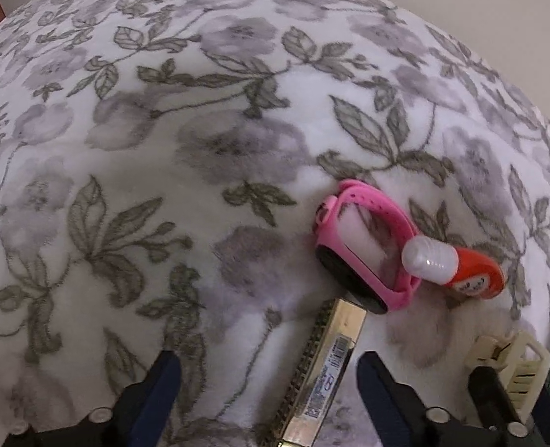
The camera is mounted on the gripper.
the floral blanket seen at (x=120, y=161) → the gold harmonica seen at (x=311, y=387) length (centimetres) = 15.7
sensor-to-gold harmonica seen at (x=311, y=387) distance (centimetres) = 10.7
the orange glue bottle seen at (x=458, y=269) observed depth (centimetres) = 11.9
